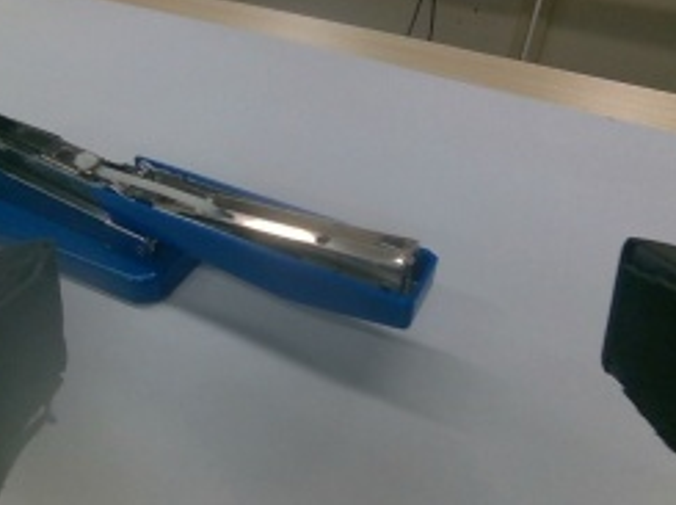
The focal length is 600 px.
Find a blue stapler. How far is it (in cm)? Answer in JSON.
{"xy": [142, 219], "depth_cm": 19.9}
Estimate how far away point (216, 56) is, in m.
0.365
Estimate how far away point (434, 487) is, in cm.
15.6
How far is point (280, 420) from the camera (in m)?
0.170
